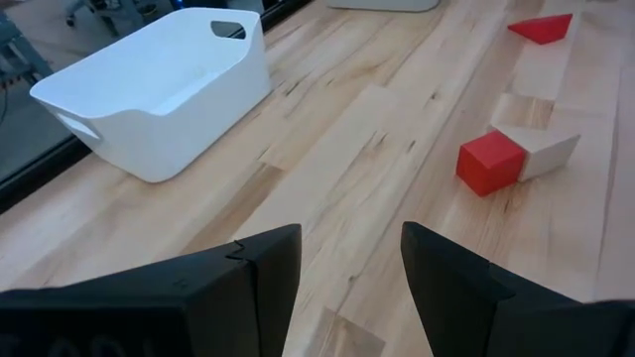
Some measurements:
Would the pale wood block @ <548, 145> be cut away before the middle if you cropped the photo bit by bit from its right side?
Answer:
yes
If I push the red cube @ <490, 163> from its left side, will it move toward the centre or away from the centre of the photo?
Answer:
away from the centre
